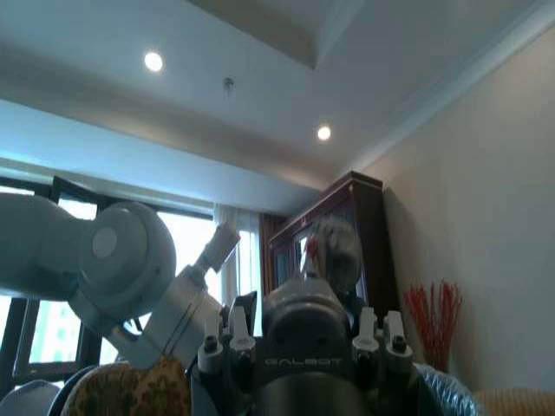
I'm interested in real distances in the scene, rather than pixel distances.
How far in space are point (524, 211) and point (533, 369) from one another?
2.046 feet

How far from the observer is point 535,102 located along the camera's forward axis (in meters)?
1.551

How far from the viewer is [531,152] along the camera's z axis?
1.547 metres

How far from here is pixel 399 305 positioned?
216.9 centimetres

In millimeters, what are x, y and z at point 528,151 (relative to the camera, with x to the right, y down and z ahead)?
(1384, -260, 1554)

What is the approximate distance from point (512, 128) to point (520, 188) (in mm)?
276

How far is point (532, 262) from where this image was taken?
58.72 inches

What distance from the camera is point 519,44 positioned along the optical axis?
1.636 meters

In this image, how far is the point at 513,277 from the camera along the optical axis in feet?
5.080

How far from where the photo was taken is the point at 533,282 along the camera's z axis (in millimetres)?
1474

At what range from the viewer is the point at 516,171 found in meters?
1.593

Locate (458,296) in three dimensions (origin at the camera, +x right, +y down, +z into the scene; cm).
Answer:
(113.4, 39.9, 177.7)

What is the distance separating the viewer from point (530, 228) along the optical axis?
1.511 metres

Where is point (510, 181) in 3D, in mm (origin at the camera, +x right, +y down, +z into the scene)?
(1336, -139, 1618)
